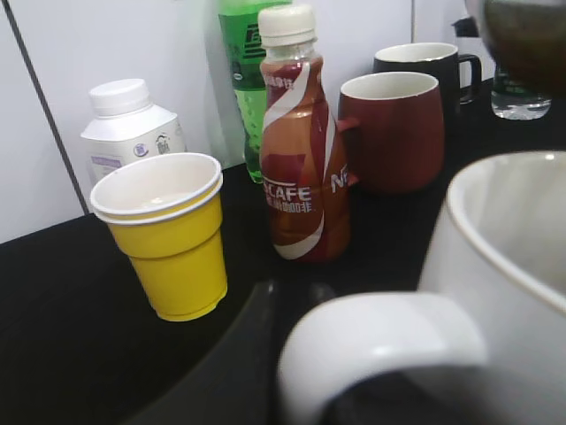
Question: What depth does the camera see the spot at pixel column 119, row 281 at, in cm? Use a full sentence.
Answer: The distance between the lens and the spot at pixel column 119, row 281 is 29.5 cm.

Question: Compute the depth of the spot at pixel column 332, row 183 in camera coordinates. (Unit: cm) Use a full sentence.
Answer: The spot at pixel column 332, row 183 lies at roughly 26.4 cm from the camera.

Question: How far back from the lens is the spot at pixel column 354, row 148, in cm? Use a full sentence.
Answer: The estimated depth of the spot at pixel column 354, row 148 from the camera is 34.7 cm.

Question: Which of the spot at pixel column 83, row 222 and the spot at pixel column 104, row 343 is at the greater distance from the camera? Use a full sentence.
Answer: Comparing the spot at pixel column 83, row 222 with the spot at pixel column 104, row 343, the object at greater depth is the spot at pixel column 83, row 222.

